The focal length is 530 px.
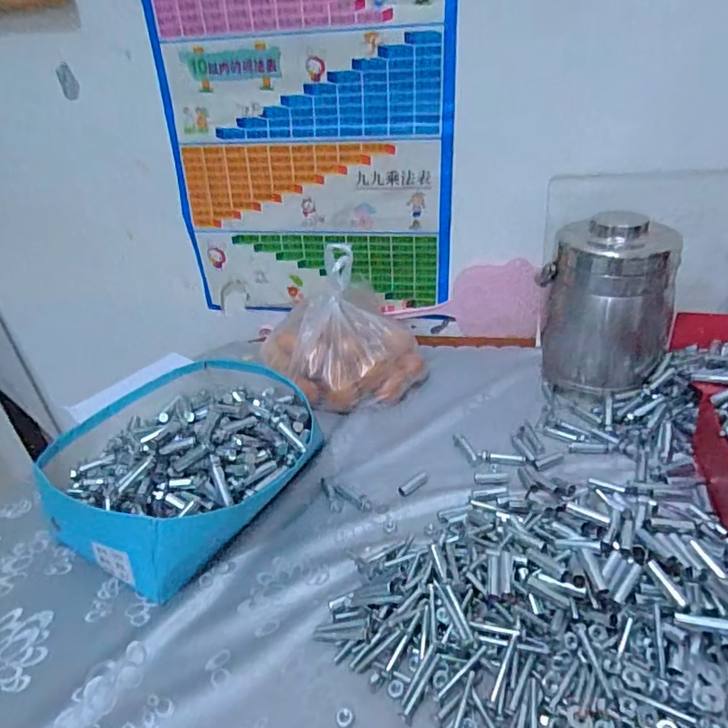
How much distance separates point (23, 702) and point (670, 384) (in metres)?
0.766

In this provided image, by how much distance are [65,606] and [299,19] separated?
0.789 meters

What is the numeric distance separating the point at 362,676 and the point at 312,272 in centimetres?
66.6

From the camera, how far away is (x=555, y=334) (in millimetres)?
736

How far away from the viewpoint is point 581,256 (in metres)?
0.678

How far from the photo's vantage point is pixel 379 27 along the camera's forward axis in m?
0.738

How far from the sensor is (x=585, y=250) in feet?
2.206

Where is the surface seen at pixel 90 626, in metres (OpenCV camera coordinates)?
(-0.258, 0.248, 0.499)

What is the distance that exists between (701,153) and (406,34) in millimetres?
455

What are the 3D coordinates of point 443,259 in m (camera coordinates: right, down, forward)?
(0.132, -0.174, 0.883)

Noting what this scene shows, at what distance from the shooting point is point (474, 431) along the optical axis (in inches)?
27.04

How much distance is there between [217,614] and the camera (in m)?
0.495

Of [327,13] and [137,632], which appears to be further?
[327,13]

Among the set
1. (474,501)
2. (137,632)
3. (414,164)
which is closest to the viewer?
(137,632)

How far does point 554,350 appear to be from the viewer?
0.745 metres

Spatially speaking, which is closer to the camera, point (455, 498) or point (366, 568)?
point (366, 568)

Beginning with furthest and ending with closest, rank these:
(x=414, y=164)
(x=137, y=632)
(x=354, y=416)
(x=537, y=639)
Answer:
(x=414, y=164)
(x=354, y=416)
(x=137, y=632)
(x=537, y=639)

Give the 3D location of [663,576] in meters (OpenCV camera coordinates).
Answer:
(0.248, 0.176, 0.439)

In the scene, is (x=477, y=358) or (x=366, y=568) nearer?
(x=366, y=568)

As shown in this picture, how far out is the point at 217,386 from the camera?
0.728m

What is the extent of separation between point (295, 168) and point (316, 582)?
0.629 metres

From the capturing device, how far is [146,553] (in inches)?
19.50

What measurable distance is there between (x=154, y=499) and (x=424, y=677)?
301mm
